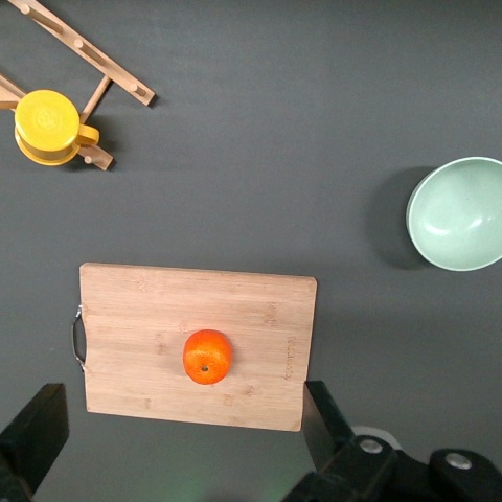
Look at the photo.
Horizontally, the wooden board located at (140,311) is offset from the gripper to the left.
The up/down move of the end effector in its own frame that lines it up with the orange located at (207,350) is 9 centimeters down.
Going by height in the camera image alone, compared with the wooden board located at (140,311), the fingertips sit lower.
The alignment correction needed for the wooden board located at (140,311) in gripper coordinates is 9 centimeters to the left and 5 centimeters down.
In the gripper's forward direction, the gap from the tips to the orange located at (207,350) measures 36 centimeters.
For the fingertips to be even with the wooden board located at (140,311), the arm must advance 41 centimeters.
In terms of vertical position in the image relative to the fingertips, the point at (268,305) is further up.
